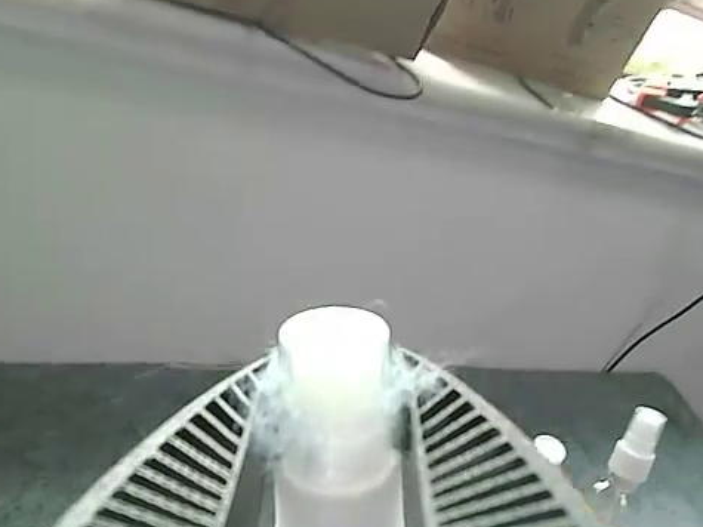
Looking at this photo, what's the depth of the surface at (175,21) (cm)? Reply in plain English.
The distance from the camera to the surface at (175,21) is 37.5 cm.
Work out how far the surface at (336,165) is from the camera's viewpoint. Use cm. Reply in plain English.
Along the camera's viewing axis, the surface at (336,165) is 47.9 cm out.
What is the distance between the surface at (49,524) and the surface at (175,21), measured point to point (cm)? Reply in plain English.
A straight line from the surface at (49,524) to the surface at (175,21) would be 30.1 cm long.
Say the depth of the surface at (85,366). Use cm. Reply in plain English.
Measured from the camera, the surface at (85,366) is 50.6 cm away.
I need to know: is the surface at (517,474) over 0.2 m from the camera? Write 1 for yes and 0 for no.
0
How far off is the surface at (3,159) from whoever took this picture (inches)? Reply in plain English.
The camera is separated from the surface at (3,159) by 15.6 in.
